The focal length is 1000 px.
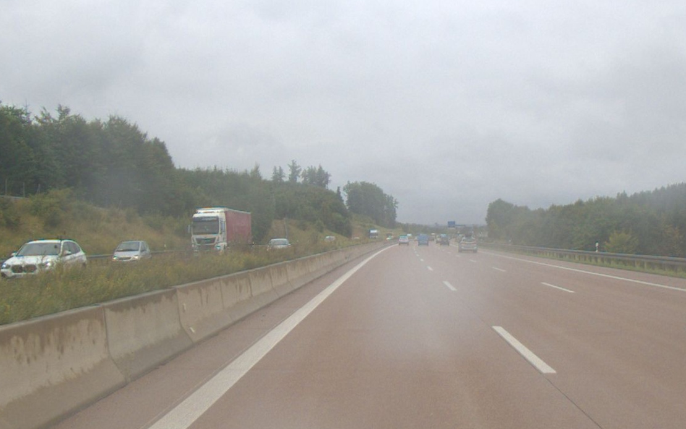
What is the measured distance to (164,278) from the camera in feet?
45.7

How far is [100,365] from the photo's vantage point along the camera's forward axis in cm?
987

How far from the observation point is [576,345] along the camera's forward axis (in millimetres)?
14282

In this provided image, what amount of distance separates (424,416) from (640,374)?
381 centimetres

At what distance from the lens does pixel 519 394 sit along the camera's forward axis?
9.62m

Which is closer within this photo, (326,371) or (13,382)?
(13,382)

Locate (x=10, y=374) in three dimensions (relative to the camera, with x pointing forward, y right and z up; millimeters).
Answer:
(7675, -2499, -1149)

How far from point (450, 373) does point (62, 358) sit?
4385mm

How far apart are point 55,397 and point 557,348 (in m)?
7.58

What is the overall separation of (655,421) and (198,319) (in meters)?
8.07

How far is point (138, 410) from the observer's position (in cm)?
890

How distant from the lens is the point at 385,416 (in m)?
8.60

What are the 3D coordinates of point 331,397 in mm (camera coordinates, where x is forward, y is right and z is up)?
(9565, -106, -1676)

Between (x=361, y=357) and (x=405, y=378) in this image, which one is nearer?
(x=405, y=378)

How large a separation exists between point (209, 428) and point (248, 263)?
13.6m

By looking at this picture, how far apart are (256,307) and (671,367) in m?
10.0

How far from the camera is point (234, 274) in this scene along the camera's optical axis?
62.7 feet

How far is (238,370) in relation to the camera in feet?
37.3

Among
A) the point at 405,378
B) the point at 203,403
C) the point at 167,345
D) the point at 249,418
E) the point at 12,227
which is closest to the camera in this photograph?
the point at 249,418

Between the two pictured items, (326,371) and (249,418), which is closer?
(249,418)

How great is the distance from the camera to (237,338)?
14893 mm

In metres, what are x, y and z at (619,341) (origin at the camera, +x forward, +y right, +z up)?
(14.71, 4.14, -1.82)

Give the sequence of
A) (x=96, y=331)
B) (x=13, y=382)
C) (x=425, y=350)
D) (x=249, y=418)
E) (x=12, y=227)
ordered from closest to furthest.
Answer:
(x=13, y=382), (x=249, y=418), (x=96, y=331), (x=425, y=350), (x=12, y=227)
